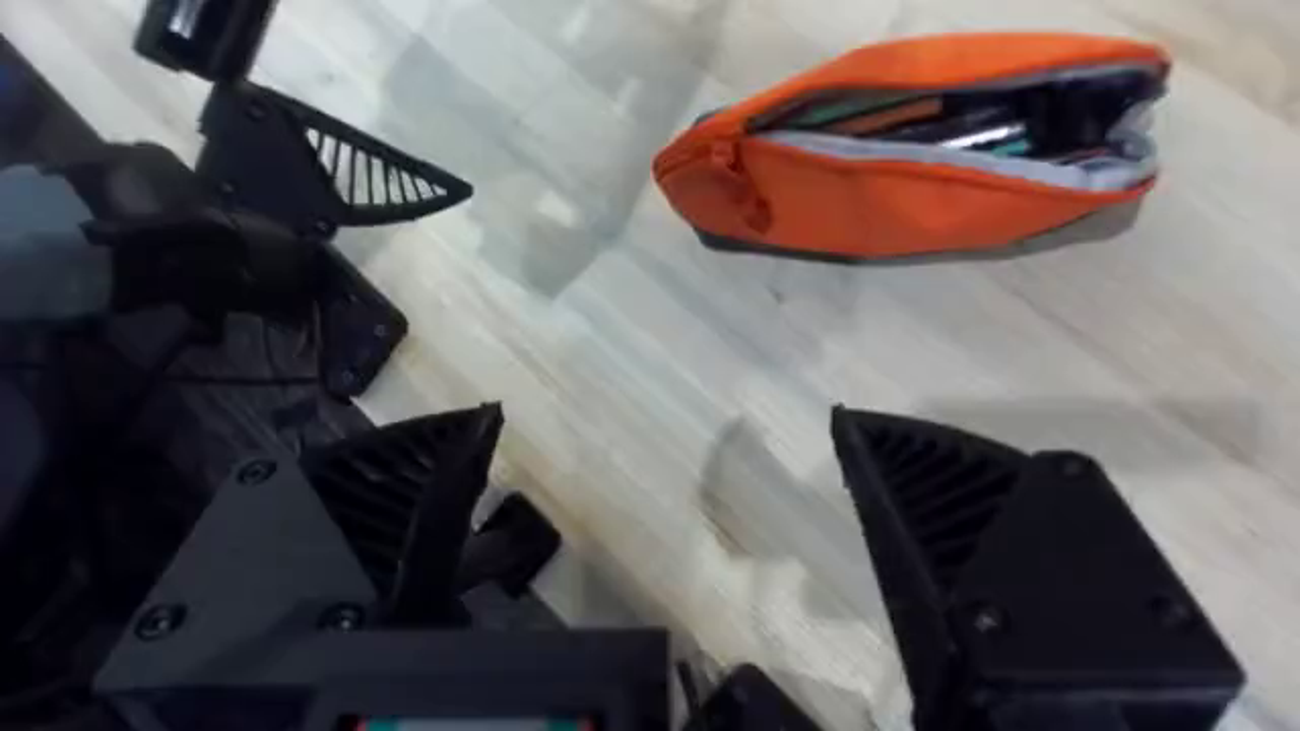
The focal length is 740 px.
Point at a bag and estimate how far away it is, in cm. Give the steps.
Location: (917, 151)
Opposite edges: (652, 173), (1148, 124)
Size in the image = sqrt((1148 - 652)**2 + (173 - 124)**2) = 498 px
Real size ~ 22.7 cm
Distance from the camera = focal length * real size / size in the image = 740 * 22.7 / 498 = 33.7 cm
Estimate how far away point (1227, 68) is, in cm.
35.4
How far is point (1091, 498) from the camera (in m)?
0.13
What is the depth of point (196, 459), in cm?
164.9
